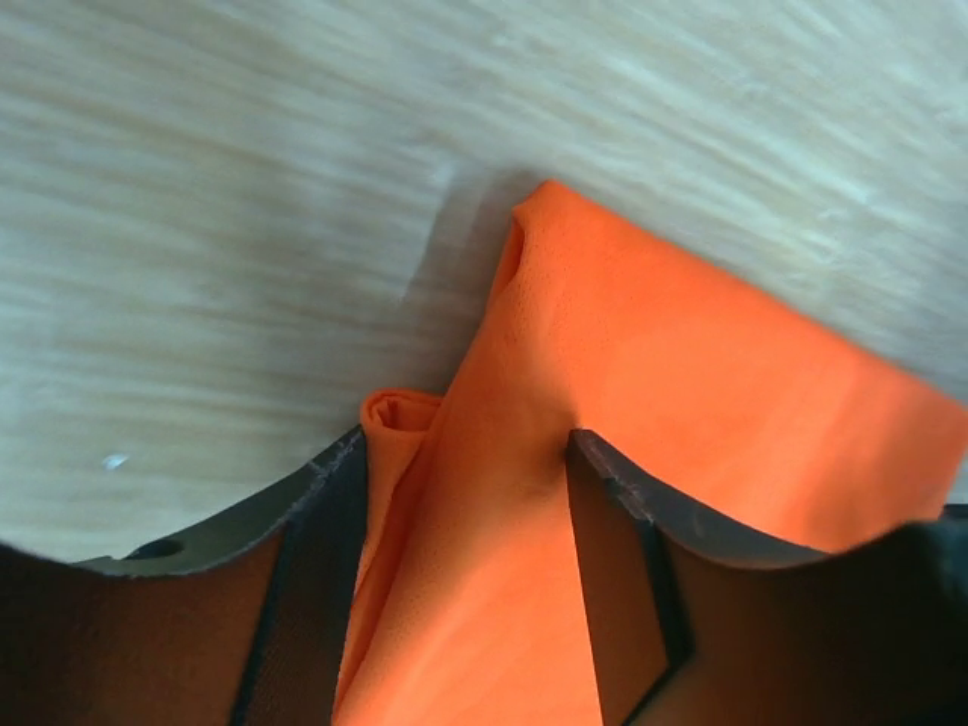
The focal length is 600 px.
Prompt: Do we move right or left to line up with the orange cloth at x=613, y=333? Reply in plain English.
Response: To center on the orange cloth at x=613, y=333, the arm must translate right.

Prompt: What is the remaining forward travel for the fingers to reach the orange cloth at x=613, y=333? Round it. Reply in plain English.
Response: Measured along the approach axis, the fingertips are short of the orange cloth at x=613, y=333 by 3 cm.

